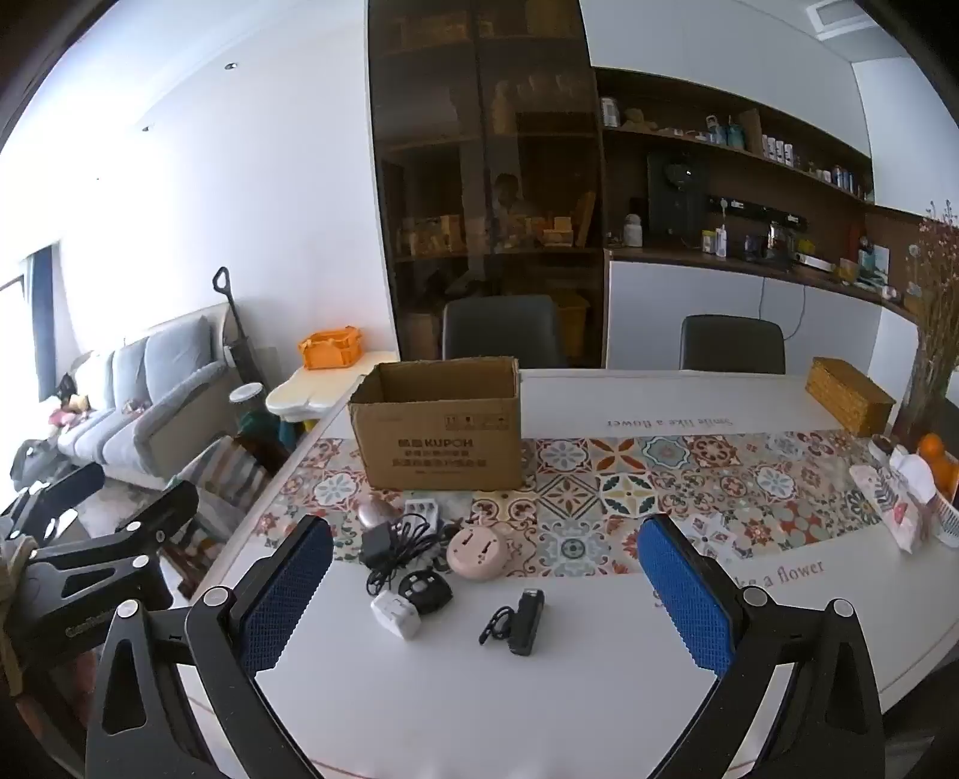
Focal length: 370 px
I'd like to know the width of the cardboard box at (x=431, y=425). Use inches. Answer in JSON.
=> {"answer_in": 8.9}
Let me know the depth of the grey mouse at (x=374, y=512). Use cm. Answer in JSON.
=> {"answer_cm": 46.6}
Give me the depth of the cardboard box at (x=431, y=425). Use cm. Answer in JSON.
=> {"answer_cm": 47.8}
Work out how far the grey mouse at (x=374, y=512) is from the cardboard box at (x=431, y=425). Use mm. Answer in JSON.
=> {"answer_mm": 140}
